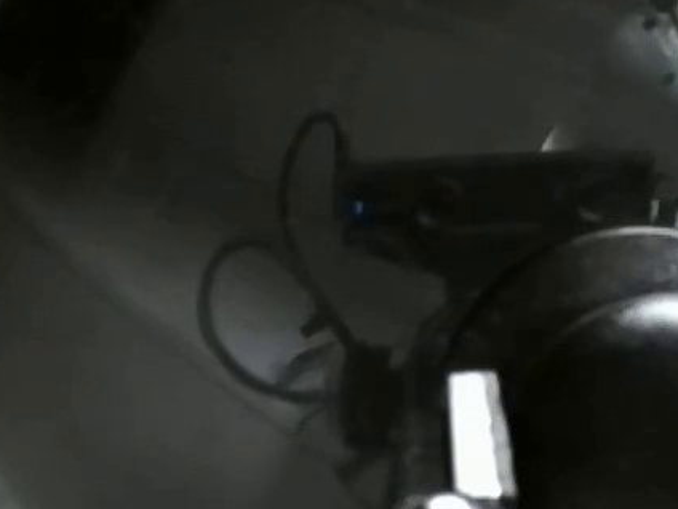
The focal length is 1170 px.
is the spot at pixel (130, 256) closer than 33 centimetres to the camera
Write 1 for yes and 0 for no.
1

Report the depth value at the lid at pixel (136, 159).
It's about 21.8 centimetres away.

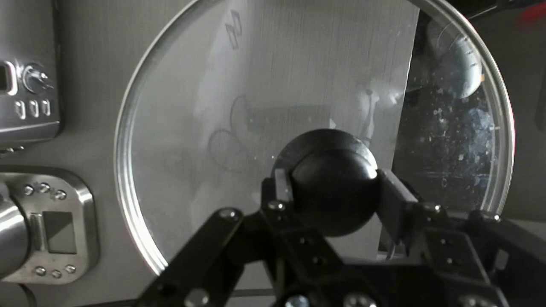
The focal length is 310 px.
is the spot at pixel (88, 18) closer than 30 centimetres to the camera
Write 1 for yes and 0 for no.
0

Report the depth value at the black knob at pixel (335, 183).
It's about 15.6 centimetres away.

